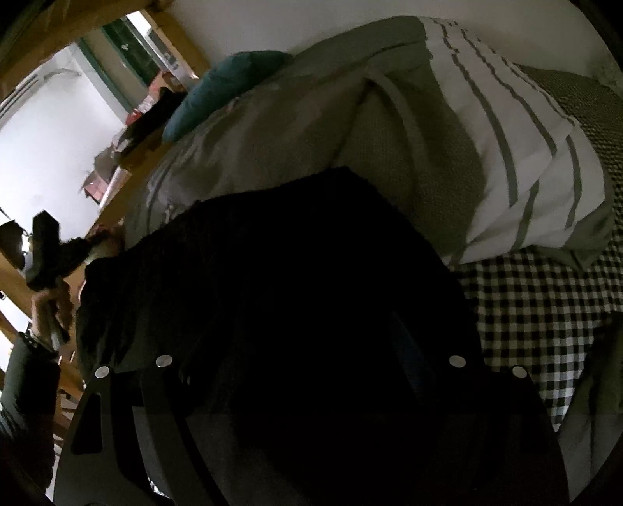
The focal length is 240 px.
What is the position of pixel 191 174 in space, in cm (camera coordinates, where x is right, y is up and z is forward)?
(-18.8, 12.1, 32.4)

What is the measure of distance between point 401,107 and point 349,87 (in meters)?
0.084

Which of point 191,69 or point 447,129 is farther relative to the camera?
point 191,69

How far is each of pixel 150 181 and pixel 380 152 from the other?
641 mm

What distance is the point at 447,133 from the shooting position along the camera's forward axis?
0.171 meters

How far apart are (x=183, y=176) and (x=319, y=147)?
0.811 ft

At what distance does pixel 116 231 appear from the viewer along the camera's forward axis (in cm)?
49.7

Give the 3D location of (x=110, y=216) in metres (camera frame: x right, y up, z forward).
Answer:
(-0.617, 0.110, 0.532)

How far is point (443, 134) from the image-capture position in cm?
17.2

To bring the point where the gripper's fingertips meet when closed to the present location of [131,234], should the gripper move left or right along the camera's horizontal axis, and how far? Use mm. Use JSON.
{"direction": "left", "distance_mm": 483}

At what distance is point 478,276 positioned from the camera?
231 mm

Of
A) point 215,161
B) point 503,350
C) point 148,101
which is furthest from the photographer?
point 148,101

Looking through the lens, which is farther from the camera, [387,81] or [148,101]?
[148,101]

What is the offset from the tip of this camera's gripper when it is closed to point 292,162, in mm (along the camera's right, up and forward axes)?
(-21, 126, 98)

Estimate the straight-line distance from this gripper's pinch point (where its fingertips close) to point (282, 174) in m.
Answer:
0.154

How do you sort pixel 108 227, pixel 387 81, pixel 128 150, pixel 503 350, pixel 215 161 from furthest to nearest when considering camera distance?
pixel 128 150, pixel 108 227, pixel 215 161, pixel 387 81, pixel 503 350

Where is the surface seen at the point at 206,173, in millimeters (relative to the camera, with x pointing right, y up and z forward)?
(-149, 111, 299)

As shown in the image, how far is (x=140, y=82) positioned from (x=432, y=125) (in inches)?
73.80

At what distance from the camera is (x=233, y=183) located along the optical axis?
0.258 metres

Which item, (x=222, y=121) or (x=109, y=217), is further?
(x=109, y=217)

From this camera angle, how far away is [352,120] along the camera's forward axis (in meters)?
0.222

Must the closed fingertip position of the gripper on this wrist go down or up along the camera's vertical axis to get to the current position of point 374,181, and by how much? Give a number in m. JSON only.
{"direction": "up", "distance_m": 0.097}

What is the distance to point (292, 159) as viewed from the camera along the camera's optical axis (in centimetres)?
22.9

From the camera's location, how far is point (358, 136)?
20.9 cm

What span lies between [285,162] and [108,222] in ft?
2.087

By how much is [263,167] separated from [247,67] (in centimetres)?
49.1

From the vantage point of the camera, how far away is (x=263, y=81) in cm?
54.6
